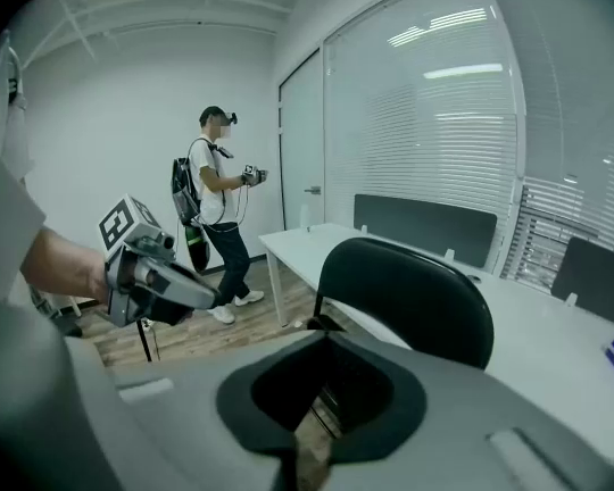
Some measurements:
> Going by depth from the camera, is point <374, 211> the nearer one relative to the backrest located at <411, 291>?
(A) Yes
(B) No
(B) No
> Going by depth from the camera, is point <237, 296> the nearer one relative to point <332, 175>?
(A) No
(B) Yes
(A) No
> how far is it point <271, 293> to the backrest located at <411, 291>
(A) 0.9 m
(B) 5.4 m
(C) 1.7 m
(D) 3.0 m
(C) 1.7 m
